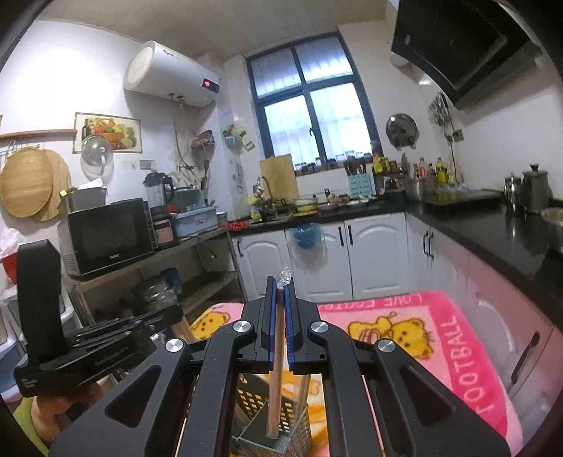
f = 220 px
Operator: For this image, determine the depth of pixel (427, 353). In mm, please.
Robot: Depth: 312 mm.
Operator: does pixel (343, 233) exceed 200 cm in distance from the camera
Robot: No
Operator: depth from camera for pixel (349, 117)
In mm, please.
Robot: Approximately 1792 mm.
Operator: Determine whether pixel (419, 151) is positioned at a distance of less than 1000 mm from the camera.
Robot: No
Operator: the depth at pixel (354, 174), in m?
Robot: Close to 1.76 m.
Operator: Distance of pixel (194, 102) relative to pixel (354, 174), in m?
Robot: roughly 1.58 m
